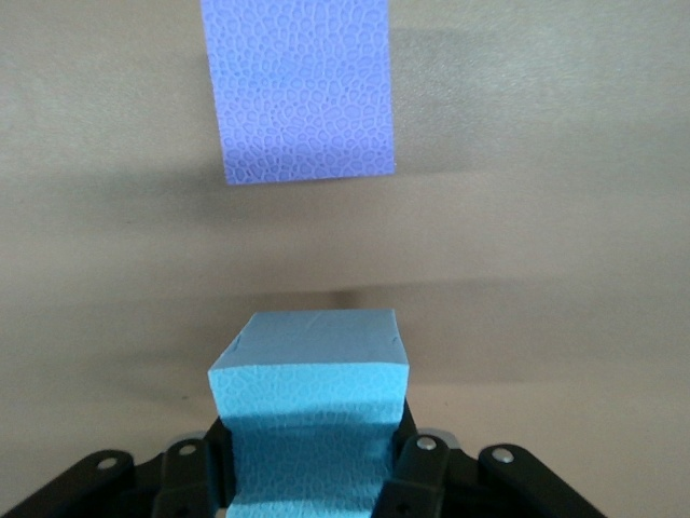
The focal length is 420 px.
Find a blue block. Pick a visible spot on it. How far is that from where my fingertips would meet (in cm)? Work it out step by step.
Where the fingertips would meet: pixel (320, 412), depth ≈ 16.4 cm
Blue block: pixel (309, 383), depth ≈ 13.6 cm
Forward = object depth − fingertip depth = 13.6 − 16.4 = -2.8 cm
Right of the fingertips ≈ -0.1 cm
Down from the fingertips ≈ -2.0 cm
Total distance = √(forward² + right² + down²) = √((-2.8)² + (-0.1)² + (-2.0)²) = 3.4 cm
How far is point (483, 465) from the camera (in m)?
0.11
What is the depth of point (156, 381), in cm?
23.3
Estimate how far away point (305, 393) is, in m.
0.14
